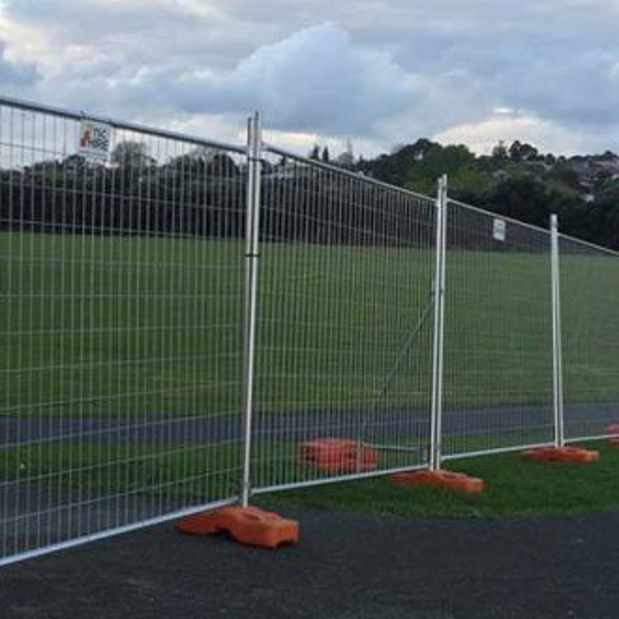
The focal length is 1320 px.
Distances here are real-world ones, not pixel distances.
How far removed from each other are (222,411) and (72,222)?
1941 millimetres

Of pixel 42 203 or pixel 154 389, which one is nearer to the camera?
pixel 42 203

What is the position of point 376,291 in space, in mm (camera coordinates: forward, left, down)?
(9398, -473, -126)

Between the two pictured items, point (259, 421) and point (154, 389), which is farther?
point (259, 421)

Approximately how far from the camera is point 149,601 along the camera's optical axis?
6391mm

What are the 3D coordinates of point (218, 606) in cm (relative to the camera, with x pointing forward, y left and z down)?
(636, 44, 144)

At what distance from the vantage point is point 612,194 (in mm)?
72182

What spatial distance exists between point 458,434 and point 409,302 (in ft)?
4.91

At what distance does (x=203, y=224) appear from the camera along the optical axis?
7.28 meters

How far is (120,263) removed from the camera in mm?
6564

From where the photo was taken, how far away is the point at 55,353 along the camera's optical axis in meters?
6.10

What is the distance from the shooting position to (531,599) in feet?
22.2

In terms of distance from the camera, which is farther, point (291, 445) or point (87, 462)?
point (291, 445)

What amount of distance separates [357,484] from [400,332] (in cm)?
117

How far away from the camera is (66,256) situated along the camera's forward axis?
6.16 m

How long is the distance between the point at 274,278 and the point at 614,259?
685 centimetres

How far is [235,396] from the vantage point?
25.4ft

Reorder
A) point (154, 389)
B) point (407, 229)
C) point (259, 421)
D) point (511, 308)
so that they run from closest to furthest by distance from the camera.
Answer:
point (154, 389)
point (259, 421)
point (407, 229)
point (511, 308)

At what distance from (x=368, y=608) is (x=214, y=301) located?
2.03m

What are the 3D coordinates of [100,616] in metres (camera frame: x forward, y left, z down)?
(6.08, 0.97, 1.42)

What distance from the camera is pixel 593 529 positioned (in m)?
8.74

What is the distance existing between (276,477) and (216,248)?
5.79ft

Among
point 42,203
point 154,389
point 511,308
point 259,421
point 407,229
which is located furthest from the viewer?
point 511,308
